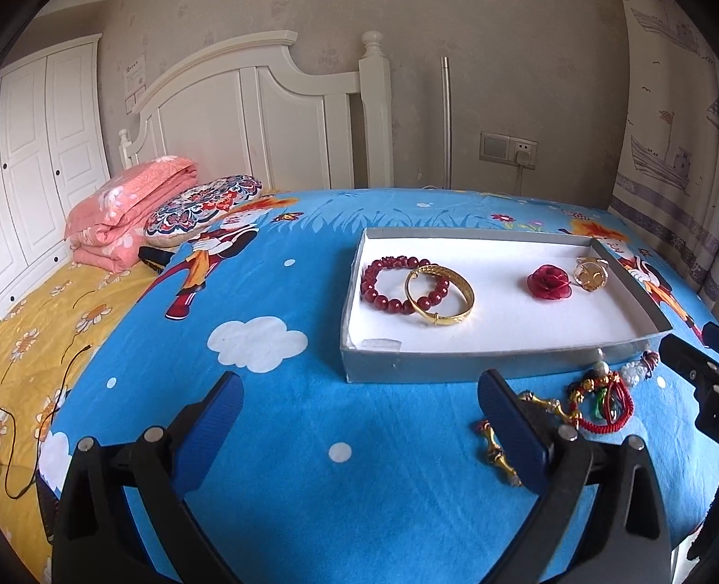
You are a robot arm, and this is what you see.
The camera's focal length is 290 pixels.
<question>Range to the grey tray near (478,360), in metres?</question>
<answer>Somewhere near 0.154m.</answer>
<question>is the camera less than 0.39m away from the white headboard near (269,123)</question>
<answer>No.</answer>
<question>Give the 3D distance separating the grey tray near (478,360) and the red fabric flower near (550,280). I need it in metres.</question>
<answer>Just about 0.132m.</answer>
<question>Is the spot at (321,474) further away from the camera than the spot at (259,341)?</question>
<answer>No.</answer>
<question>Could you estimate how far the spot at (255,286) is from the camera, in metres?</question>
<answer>Its depth is about 0.277m.</answer>
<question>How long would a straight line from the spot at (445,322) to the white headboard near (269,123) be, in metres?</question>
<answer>~0.921m</answer>
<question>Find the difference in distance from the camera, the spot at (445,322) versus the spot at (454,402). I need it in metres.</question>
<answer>By about 0.047m.</answer>
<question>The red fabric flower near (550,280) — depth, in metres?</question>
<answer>0.219m.</answer>
